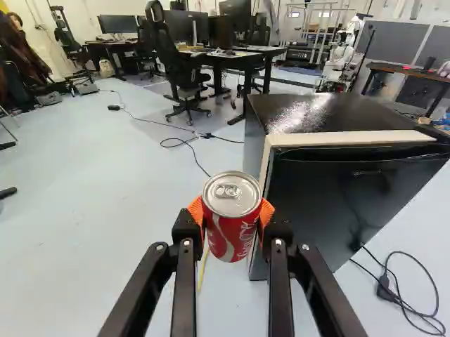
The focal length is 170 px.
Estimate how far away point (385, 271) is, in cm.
91.3
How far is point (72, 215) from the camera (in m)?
1.157
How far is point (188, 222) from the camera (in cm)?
14.5
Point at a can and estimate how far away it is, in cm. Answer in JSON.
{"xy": [232, 196], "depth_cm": 15.8}
